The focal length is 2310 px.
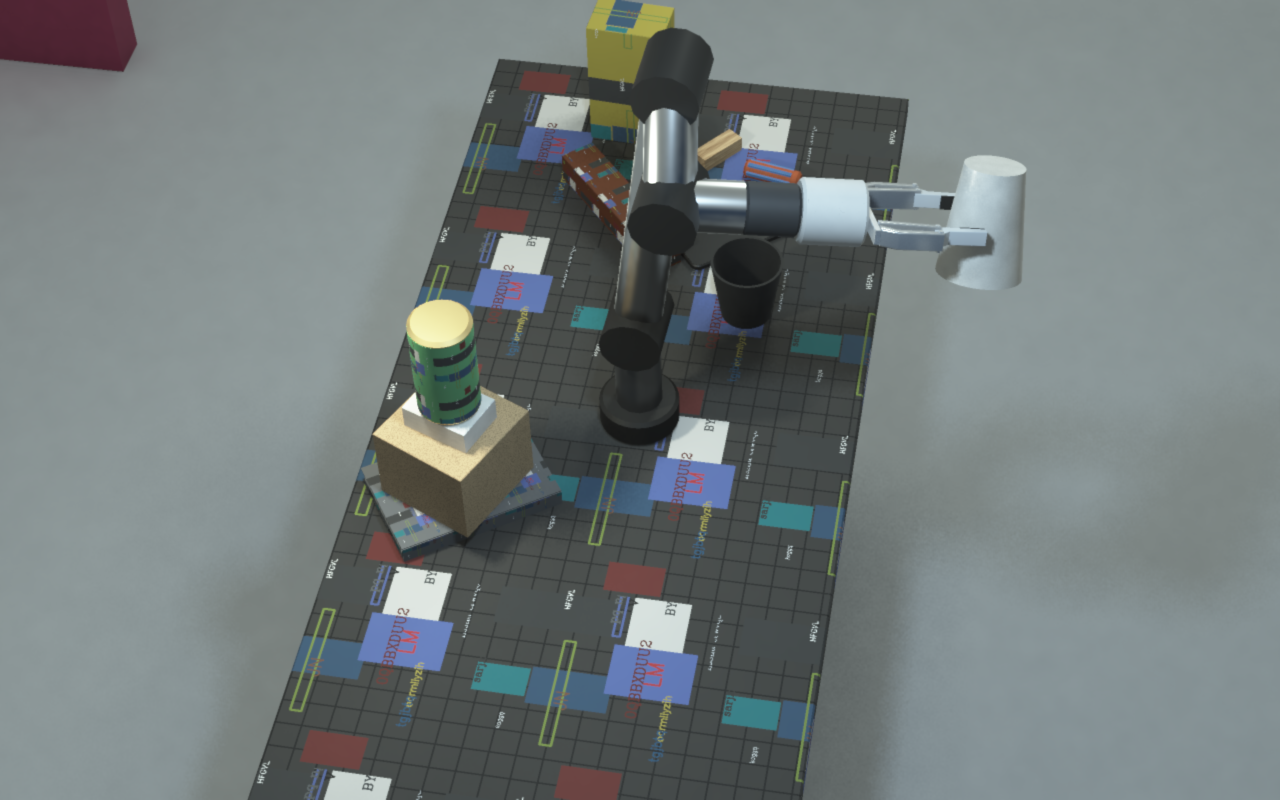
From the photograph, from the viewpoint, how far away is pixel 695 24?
396.8cm

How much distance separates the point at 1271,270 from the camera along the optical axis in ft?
11.613

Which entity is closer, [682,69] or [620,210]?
[682,69]

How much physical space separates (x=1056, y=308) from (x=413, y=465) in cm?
143.3

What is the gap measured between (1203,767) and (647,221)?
1239 millimetres

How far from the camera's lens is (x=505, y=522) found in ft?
7.996

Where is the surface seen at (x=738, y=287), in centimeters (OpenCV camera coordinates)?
(10.9, -12.5, 255.6)

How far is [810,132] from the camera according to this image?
2842 millimetres

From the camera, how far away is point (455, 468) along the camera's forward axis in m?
2.346

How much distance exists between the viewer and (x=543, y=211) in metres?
2.759

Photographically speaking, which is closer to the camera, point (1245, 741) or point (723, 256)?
point (723, 256)

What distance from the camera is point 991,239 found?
2188mm

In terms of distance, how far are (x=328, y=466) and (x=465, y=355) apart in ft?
3.552

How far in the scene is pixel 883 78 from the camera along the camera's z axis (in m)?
3.861

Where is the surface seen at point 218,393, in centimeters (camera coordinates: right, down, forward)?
(-62.4, -1.0, 341.9)

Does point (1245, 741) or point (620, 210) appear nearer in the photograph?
point (620, 210)

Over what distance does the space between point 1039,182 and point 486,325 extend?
53.22 inches
